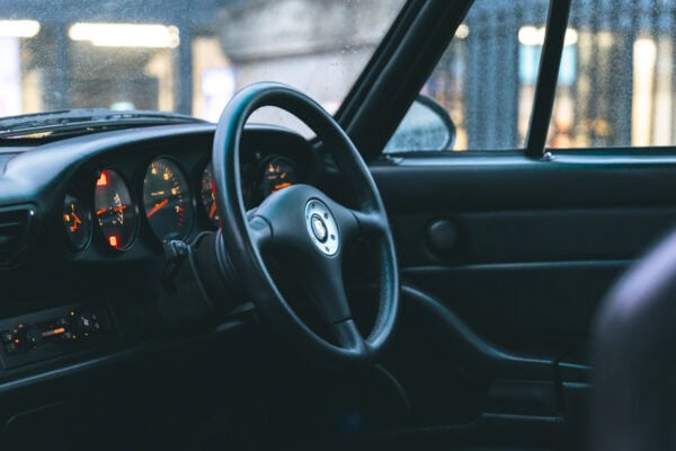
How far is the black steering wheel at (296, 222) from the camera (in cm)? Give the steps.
Edge pixels: (260, 81), (354, 362)
Physical span ≈ 36.9 cm
Span in the image = √((354 − 260)² + (362 − 81)²) = 296 px
Focal length ≈ 1420 px
Depth = focal length × physical span ÷ span in the image = 1420 × 36.9 ÷ 296 = 177.0 cm
